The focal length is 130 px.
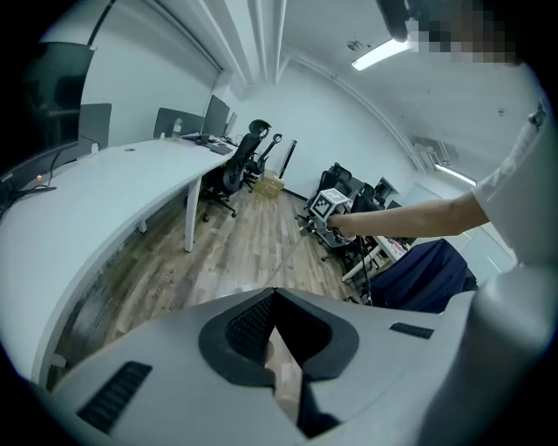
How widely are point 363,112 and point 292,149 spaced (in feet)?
6.689

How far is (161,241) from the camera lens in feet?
3.070

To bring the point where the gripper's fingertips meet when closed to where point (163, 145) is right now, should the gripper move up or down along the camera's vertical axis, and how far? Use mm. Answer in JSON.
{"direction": "up", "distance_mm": 591}

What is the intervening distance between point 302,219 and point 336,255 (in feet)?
2.889

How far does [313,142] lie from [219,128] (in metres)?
2.270

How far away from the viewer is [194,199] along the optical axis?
752mm

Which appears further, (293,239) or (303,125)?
(303,125)

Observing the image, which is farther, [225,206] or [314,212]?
[225,206]

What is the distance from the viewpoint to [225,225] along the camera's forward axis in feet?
4.866

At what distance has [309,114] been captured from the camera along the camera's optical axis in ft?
7.589

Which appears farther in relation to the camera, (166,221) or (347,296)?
(347,296)

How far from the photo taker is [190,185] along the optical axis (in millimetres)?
695

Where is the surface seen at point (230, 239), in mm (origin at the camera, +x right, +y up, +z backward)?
(-490, -187, -1349)

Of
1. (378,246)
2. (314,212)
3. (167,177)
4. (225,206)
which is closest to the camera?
(314,212)

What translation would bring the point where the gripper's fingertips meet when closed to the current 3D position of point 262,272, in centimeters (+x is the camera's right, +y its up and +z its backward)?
(-14.2, -42.5, -110.2)

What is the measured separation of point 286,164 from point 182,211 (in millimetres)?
2067

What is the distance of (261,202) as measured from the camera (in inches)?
93.63

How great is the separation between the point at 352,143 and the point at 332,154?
0.597 metres

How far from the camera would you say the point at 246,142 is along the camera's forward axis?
1.046 m

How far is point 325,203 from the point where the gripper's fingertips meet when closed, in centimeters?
29.0

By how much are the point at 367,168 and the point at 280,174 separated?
7.921 ft

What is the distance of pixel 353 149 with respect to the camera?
2.717m

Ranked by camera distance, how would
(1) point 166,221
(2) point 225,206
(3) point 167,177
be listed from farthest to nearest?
(2) point 225,206
(1) point 166,221
(3) point 167,177

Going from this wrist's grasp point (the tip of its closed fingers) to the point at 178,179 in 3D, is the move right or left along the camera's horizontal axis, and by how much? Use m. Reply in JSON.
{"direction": "left", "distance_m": 0.417}

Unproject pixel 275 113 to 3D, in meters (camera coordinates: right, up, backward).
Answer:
(-0.036, 2.289, -2.302)

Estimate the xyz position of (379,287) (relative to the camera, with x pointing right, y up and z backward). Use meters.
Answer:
(0.828, -0.529, -0.838)

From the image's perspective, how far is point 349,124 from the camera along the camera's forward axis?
238.7 cm
